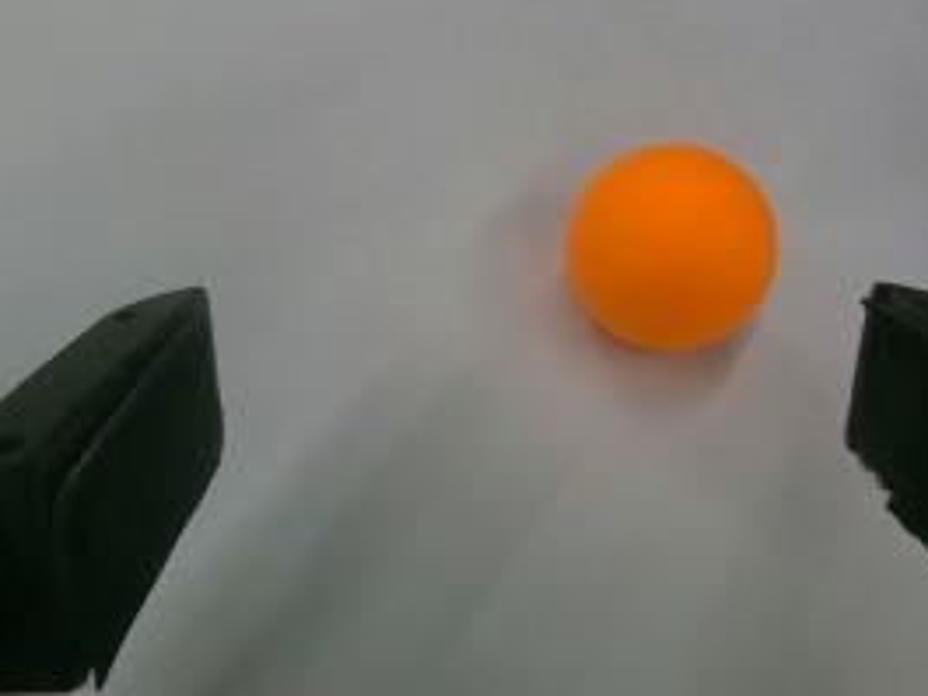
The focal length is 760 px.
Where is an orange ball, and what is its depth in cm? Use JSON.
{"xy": [674, 232], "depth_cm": 13.3}
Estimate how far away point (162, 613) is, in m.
0.119
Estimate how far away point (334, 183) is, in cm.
17.0
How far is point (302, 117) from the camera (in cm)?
18.0
